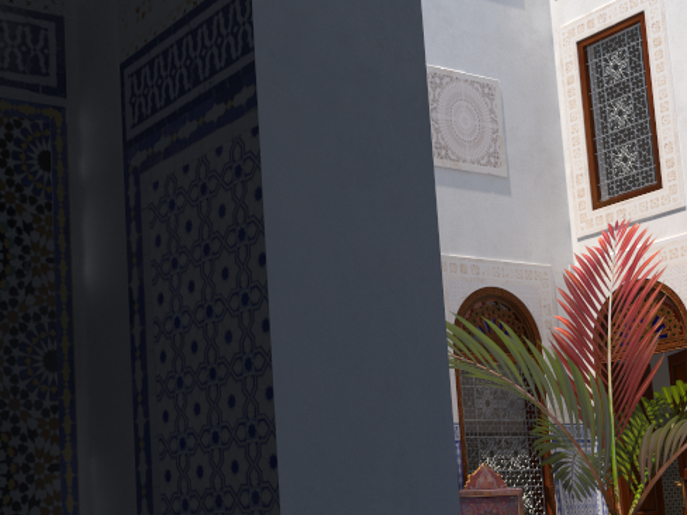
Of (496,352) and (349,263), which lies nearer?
(349,263)

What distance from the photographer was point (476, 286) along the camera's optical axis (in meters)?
6.48

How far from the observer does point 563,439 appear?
6052 mm

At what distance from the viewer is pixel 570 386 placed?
5.36m

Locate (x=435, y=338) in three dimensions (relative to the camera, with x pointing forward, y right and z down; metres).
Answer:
(0.86, 0.06, 0.06)

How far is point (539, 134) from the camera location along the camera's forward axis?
7.03 m

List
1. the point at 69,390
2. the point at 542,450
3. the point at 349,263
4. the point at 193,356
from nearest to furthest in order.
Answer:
the point at 349,263 → the point at 193,356 → the point at 69,390 → the point at 542,450

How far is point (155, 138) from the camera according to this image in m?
1.23

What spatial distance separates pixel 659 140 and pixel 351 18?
596cm

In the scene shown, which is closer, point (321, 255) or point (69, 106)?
point (321, 255)

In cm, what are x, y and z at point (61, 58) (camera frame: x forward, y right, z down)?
(142, -32, -23)

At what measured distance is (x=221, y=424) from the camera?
109 centimetres

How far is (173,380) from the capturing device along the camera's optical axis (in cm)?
117

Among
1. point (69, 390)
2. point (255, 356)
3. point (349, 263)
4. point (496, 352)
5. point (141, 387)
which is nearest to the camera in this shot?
point (349, 263)

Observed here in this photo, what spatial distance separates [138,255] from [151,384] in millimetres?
135

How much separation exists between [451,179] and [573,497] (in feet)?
5.93

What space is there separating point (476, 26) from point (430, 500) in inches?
247

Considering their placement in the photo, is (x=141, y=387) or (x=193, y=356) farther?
(x=141, y=387)

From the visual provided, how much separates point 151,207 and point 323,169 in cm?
44

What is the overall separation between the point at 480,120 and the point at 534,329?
45.7 inches

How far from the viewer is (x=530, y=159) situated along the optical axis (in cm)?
694

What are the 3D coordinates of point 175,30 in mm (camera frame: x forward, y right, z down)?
(1216, -165, -221)

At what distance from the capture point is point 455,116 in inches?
262
